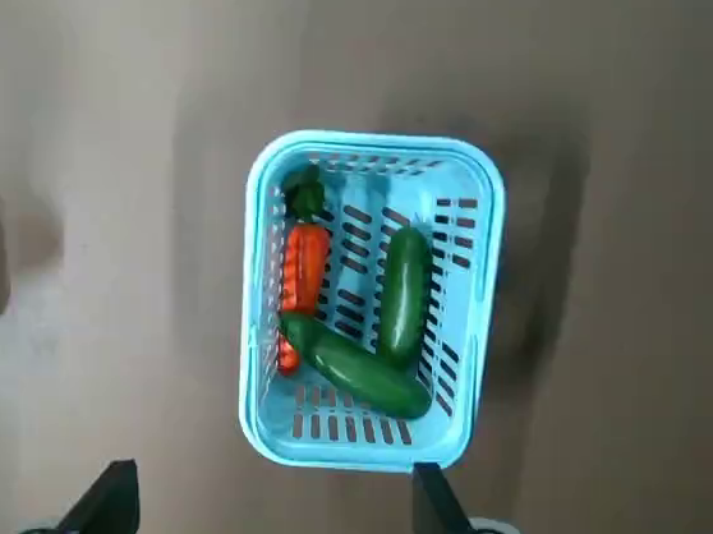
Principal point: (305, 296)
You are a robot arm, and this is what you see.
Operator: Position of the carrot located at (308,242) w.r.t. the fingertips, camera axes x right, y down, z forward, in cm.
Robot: (1.1, -10.9, 34.2)
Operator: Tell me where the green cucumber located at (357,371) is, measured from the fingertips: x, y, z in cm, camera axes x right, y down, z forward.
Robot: (5.8, 1.8, 32.3)
